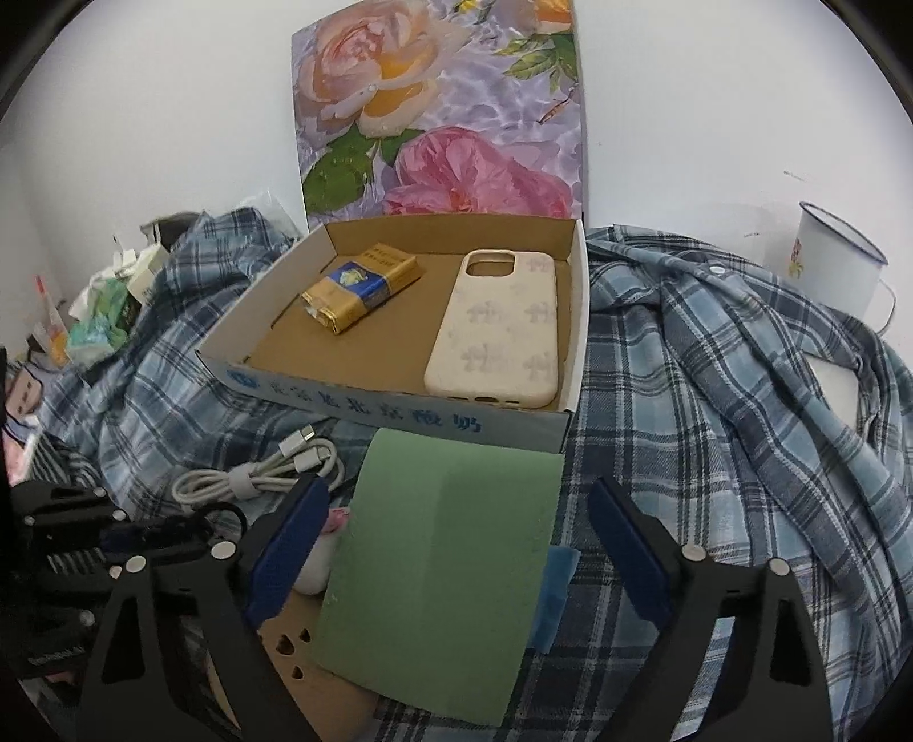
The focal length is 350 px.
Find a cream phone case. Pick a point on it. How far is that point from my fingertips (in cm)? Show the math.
Where the fingertips would meet: at (459, 478), depth ≈ 12.9 cm
Cream phone case: at (496, 346), depth ≈ 19.4 cm
Ahead = object depth − fingertip depth = 19.4 − 12.9 = 6.5 cm
Right of the fingertips ≈ 2.1 cm
Down from the fingertips ≈ -5.6 cm
Distance = √(ahead² + right² + down²) = √(6.5² + 2.1² + (-5.6)²) = 8.8 cm
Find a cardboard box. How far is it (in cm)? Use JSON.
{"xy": [267, 349], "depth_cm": 24.3}
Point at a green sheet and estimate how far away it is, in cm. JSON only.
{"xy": [429, 604], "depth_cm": 8.9}
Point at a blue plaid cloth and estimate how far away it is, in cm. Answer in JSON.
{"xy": [702, 405], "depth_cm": 14.9}
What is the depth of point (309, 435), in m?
0.167
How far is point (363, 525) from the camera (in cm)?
10.7
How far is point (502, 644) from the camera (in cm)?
7.9
